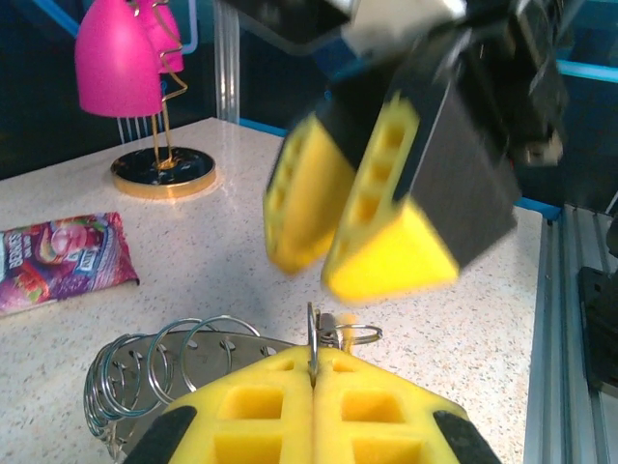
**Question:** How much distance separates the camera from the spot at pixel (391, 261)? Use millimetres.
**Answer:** It's roughly 110 millimeters from the lens.

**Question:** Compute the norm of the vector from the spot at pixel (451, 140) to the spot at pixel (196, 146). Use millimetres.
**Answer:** Best guess: 673 millimeters.

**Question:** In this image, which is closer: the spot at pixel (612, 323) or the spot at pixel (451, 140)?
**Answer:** Going with the spot at pixel (451, 140).

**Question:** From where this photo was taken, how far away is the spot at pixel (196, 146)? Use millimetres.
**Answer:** 714 millimeters or so.

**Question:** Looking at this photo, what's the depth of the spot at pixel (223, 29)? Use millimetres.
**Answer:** Roughly 797 millimeters.

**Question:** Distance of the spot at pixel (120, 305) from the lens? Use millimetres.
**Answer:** I'd estimate 358 millimeters.

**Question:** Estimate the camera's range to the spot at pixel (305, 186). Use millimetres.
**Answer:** About 152 millimeters.

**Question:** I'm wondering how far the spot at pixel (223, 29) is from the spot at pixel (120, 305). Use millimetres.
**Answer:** About 668 millimeters, straight-line.

